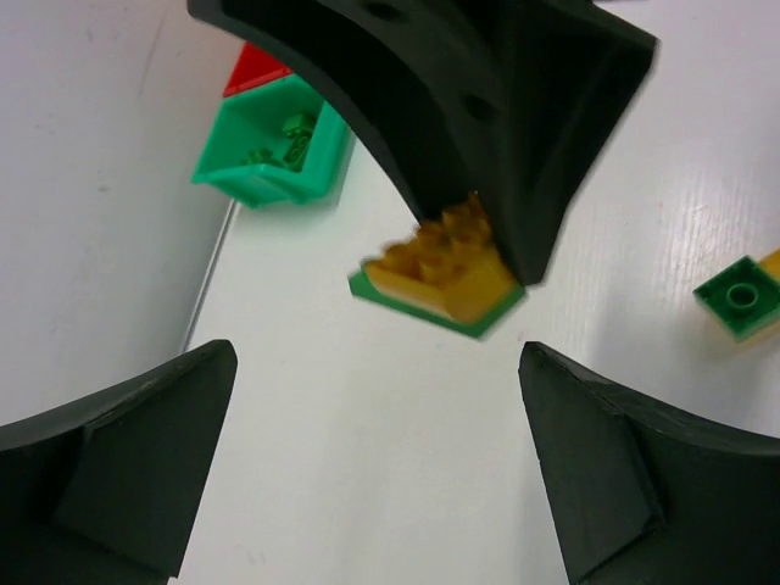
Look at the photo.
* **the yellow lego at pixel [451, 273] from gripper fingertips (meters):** 0.03
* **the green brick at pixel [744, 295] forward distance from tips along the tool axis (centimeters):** 7
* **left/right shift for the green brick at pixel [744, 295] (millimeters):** right by 187
